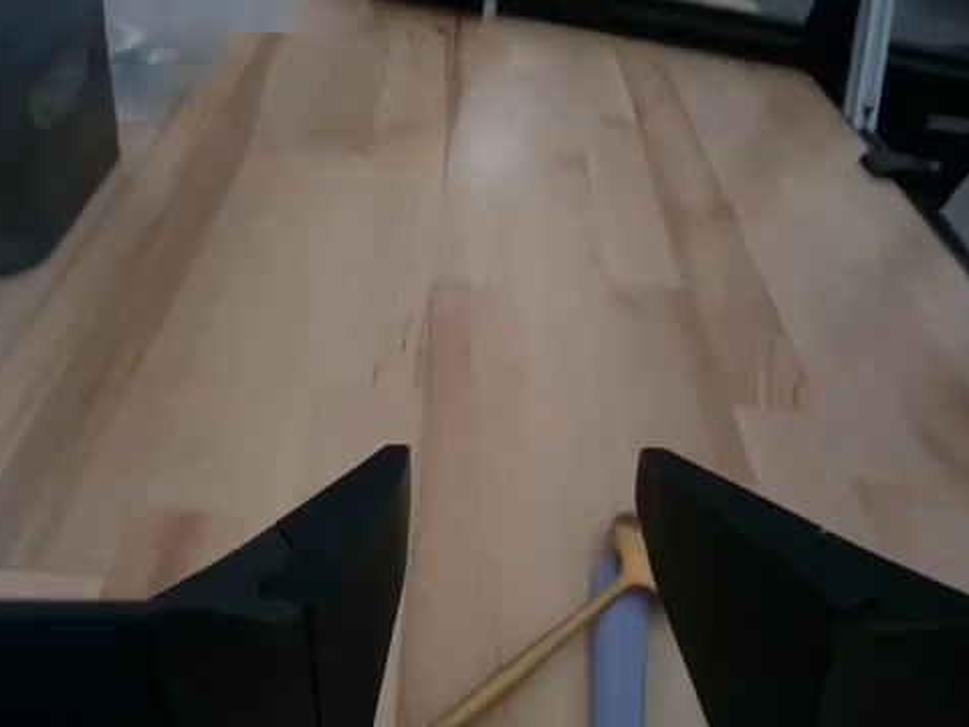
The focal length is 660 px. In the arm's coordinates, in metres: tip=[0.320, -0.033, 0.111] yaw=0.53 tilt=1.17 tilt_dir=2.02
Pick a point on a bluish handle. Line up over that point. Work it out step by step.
Bluish handle: pixel (618, 645)
Spot straight below the gripper: below the image
Gap right in the image ≈ 0.055 m
Gap up in the image ≈ 0.025 m
Image right, in the arm's axes = (cos(yaw), sin(yaw)) = (cos(0.53), sin(0.53)) = (0.863, 0.506)
Image up, in the arm's axes = (-sin(yaw), cos(yaw)) = (-0.506, 0.863)
Move = gap right × image right + gap up × image up = 0.055 × (0.863, 0.506) + 0.025 × (-0.506, 0.863) = (0.035, 0.049) m
New position = tip + move = (0.320, -0.033) + (0.035, 0.049) = (0.355, 0.016) m
Distance to move = √(0.035² + 0.049²) = 0.060 m
Already lined up (within 0.02 m)? 0.060 ≥ 0.02, so no
